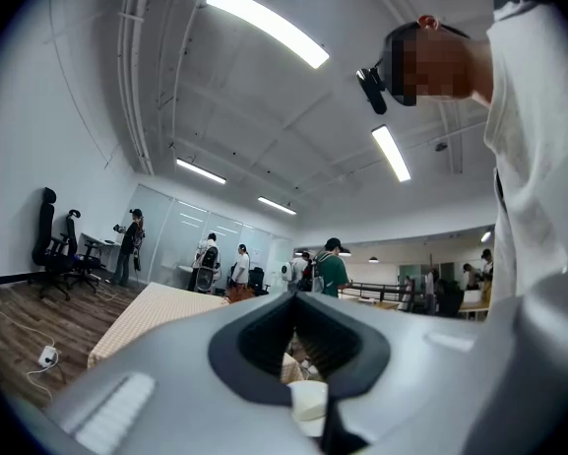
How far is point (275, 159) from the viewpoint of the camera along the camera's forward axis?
11.693 ft

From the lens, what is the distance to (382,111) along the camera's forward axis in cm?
166.7

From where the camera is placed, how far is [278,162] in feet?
11.97

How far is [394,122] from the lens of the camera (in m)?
1.88

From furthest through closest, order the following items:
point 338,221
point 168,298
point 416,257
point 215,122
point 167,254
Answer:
point 416,257 > point 338,221 > point 167,254 > point 215,122 > point 168,298

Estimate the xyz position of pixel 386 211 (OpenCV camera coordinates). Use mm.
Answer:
(2586, -385, 3282)

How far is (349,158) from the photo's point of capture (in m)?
2.94

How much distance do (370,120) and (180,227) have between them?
5025mm

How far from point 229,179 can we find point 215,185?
1.647 feet

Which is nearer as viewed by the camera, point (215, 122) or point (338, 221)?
point (215, 122)

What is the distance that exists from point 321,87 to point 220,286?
5.20m

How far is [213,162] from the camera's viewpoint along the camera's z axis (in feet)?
12.19

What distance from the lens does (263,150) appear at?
3.29 m

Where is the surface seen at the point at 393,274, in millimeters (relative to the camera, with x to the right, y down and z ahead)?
(5789, 2587, 6703)

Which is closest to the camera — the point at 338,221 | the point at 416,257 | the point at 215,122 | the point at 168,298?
the point at 168,298

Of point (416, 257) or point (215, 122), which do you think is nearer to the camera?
point (215, 122)

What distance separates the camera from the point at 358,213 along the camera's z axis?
3.91 meters

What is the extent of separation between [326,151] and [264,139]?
1.43 meters

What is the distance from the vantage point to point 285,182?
4.47 meters

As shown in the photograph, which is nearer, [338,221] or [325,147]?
[325,147]

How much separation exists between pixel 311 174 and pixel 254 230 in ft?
8.46

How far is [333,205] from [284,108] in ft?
10.84

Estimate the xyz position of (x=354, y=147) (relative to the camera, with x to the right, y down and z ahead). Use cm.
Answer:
(150.8, -170.3, 271.2)
